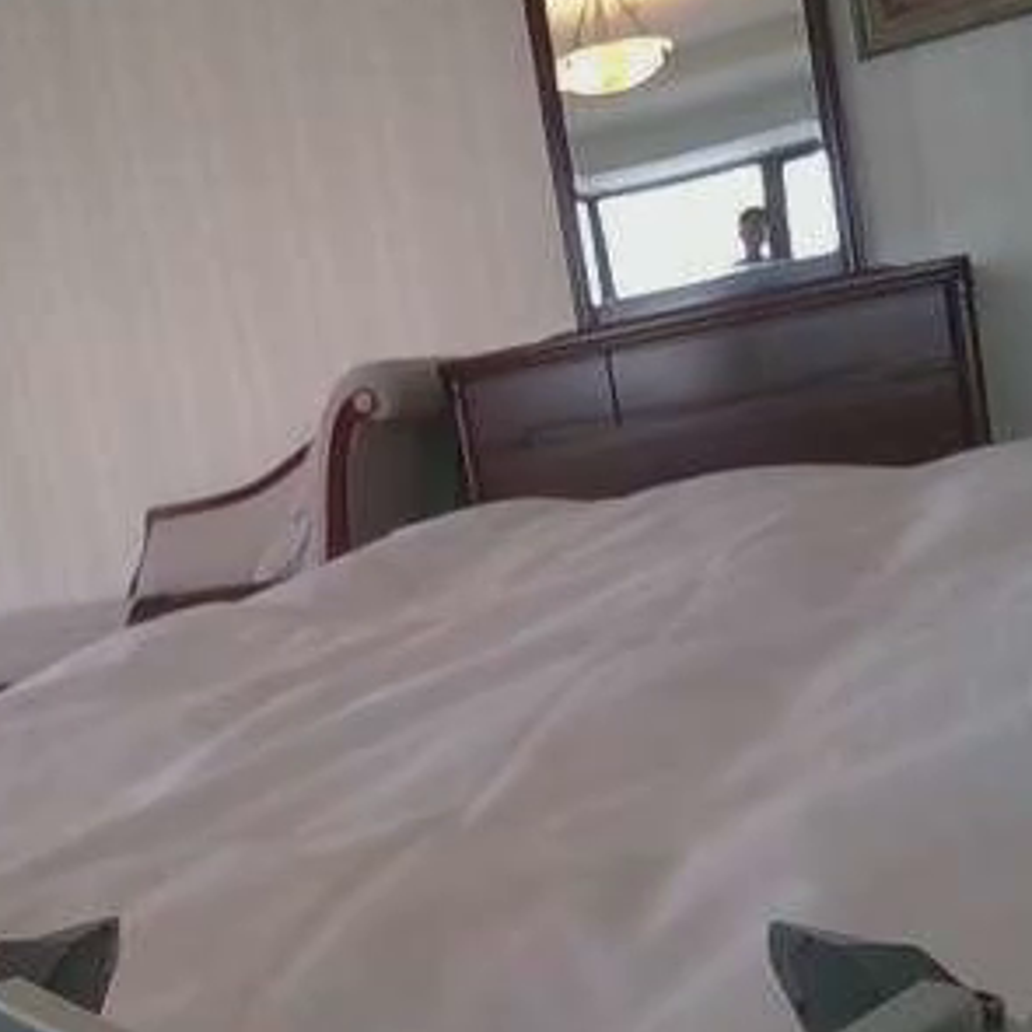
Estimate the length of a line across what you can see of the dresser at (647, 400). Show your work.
Actual span ≈ 112.5 cm
Endpoints: (459, 426), (979, 355)
Span in pixels = sqrt((979 - 459)^2 + (426 - 355)^2) = 525 px
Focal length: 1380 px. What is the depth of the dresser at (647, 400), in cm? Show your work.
Depth = focal length * actual span / span in pixels = 1380 * 112.5 / 525 = 295.7 cm
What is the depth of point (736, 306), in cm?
291.4
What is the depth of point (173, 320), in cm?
401.2
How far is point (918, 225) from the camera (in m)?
3.180
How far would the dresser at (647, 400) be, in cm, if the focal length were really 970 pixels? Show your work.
Depth = focal length * actual span / span in pixels = 970 * 112.5 / 525 = 207.9 cm
